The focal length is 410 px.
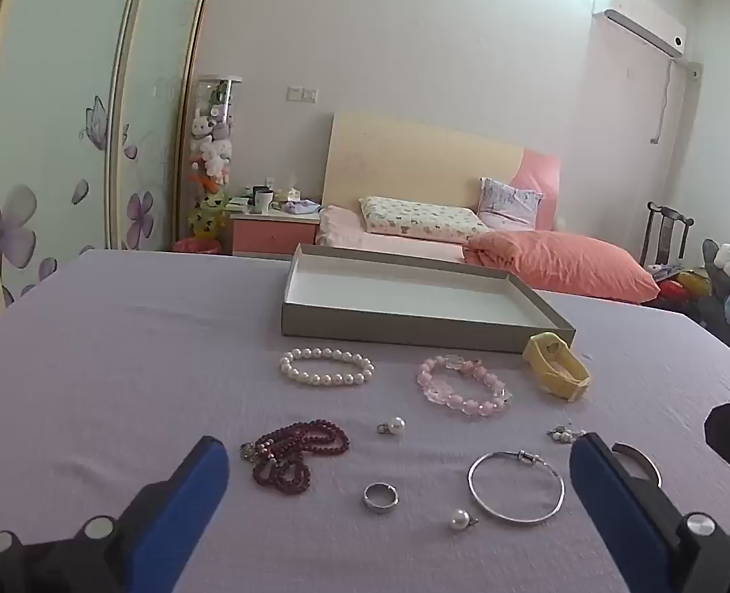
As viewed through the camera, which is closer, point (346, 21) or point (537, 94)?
point (346, 21)

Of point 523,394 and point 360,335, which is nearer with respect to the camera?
point 523,394

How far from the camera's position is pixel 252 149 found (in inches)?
87.67

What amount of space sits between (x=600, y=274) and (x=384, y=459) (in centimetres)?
139.4

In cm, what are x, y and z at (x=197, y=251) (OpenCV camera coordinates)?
(-86.8, -24.2, 200.8)

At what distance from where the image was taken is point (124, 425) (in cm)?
24.8

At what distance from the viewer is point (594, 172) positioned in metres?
2.51

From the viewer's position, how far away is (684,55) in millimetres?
2162

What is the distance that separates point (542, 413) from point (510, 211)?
2.21 meters

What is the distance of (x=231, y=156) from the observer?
2.22m

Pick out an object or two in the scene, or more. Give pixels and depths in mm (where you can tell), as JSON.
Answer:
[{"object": "silver ring", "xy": [380, 497]}, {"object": "thin bangle", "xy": [516, 487]}, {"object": "empty grey tray", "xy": [424, 328], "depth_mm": 407}, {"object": "dark red bead strand", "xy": [293, 455]}, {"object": "pink bead bracelet", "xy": [462, 385]}, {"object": "yellow watch", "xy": [556, 365]}]

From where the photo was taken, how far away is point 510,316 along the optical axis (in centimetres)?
52.4

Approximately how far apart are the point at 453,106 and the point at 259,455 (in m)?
2.45

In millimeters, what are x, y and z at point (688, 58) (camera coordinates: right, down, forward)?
(2562, -2055, 2158)

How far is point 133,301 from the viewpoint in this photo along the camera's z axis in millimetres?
421

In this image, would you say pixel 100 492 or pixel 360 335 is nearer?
pixel 100 492

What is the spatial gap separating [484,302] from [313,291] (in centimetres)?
23.4

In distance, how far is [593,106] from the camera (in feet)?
7.64
